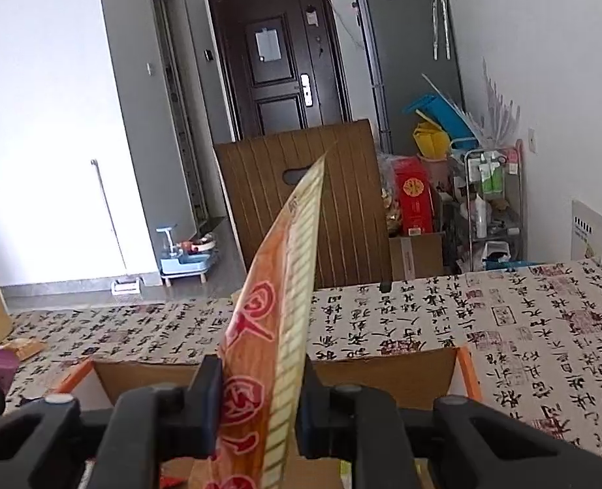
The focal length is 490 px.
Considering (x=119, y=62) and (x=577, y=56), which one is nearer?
(x=577, y=56)

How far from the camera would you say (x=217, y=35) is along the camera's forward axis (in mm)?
4466

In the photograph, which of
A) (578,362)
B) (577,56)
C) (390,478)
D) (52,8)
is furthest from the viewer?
(52,8)

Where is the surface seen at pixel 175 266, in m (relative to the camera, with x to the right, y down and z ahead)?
(-0.751, 0.129, 2.851)

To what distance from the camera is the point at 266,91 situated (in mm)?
4612

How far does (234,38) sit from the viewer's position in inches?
175.83

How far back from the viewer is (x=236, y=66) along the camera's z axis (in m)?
4.556

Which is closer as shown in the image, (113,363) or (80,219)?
(113,363)

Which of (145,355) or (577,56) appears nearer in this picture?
(145,355)

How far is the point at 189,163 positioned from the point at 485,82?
2287 mm

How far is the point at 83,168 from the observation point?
2.698m

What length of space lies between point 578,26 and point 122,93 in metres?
2.397

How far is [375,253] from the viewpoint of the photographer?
1.206 metres

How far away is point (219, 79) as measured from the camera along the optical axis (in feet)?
14.755

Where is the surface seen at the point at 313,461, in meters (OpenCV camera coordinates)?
(0.012, 0.167, 0.350)

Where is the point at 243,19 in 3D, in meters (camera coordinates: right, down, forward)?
(-0.523, -2.208, 4.387)

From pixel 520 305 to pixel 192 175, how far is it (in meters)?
3.364

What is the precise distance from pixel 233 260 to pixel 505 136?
1867mm

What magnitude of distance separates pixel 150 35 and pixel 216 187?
1447 mm

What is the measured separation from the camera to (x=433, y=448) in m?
0.086

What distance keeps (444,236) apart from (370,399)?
6.517ft

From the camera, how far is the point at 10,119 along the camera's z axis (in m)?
2.631

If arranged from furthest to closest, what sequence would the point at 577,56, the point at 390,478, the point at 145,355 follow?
the point at 577,56 > the point at 145,355 > the point at 390,478
